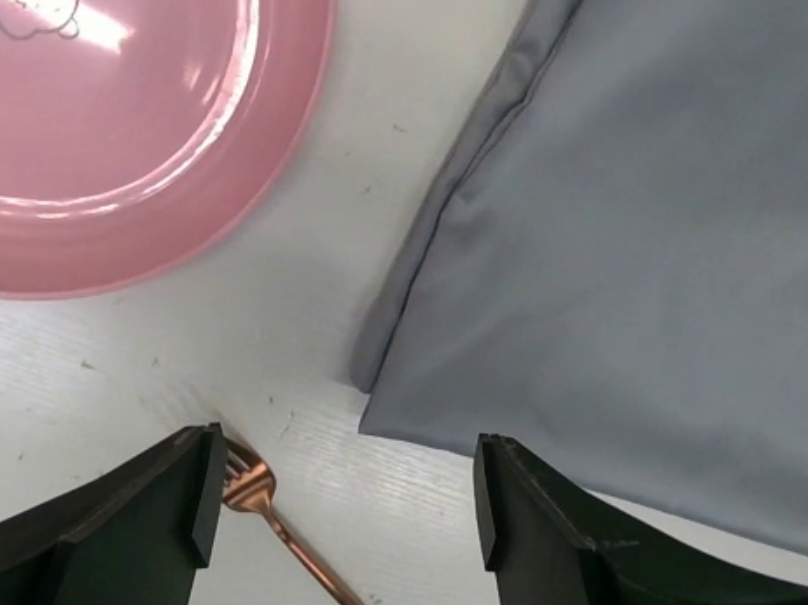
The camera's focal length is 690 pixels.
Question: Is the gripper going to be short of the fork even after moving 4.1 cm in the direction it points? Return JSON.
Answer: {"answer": true}

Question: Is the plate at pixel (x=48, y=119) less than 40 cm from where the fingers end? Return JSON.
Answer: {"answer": true}

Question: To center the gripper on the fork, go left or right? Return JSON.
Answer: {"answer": "left"}

